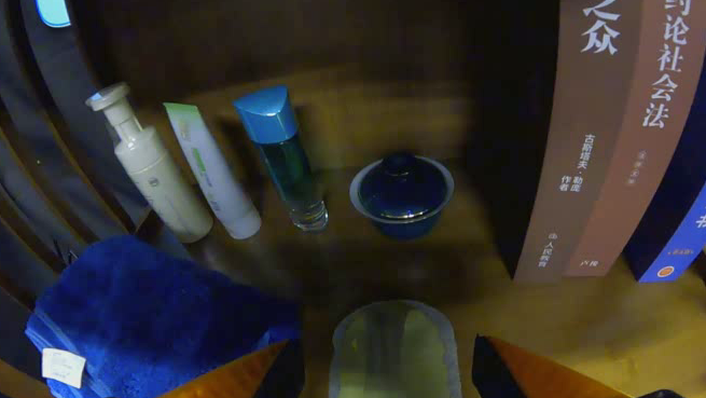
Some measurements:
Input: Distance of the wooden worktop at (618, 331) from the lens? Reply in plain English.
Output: In camera coordinates, the wooden worktop at (618, 331) has a depth of 16.2 centimeters.
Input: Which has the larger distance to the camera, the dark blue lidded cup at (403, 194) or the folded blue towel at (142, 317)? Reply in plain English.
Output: From the camera's viewpoint, the farther of the dark blue lidded cup at (403, 194) and the folded blue towel at (142, 317) is the dark blue lidded cup.
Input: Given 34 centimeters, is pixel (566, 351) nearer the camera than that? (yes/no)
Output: yes
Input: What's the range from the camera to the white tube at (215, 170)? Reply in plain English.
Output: Along the camera's viewing axis, the white tube at (215, 170) is 27.9 centimeters out.
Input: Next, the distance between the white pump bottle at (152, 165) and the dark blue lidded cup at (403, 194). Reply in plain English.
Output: The straight-line distance between the white pump bottle at (152, 165) and the dark blue lidded cup at (403, 194) is 21.8 centimeters.
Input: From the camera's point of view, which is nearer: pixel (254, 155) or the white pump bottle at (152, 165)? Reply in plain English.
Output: Pixel (254, 155) and the white pump bottle at (152, 165) differ in depth, and the closer of them is the white pump bottle at (152, 165).
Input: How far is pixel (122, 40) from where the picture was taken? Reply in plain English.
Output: The range from the camera to pixel (122, 40) is 27.4 centimeters.
